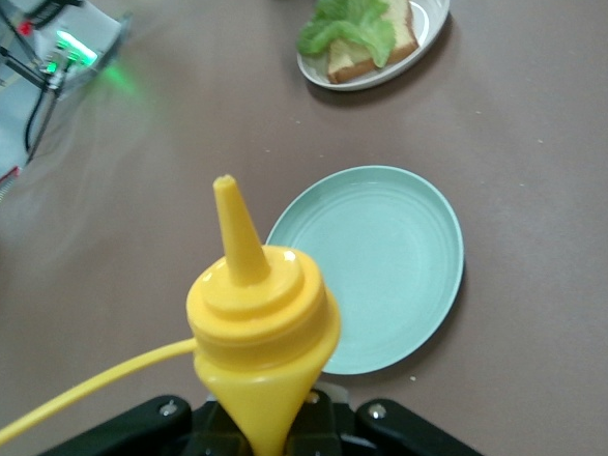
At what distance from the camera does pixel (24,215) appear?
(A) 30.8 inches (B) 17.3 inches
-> A
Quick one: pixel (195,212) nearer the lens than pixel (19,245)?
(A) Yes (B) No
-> A
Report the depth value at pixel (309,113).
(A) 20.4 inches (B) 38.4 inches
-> A
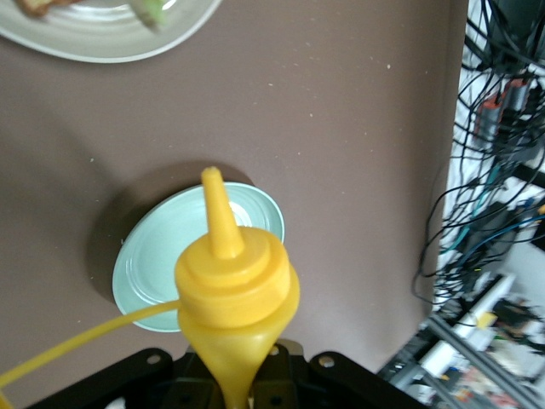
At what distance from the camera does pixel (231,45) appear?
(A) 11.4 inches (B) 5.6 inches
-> A
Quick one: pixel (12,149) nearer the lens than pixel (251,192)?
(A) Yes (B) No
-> A
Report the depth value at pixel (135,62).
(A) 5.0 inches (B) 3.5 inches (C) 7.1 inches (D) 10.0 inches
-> D
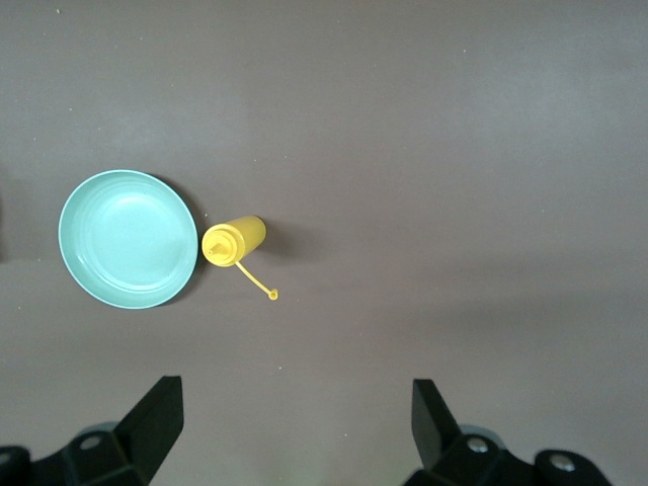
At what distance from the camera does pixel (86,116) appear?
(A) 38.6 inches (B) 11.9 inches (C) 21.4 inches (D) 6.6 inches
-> C
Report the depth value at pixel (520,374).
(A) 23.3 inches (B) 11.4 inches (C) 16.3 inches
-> A
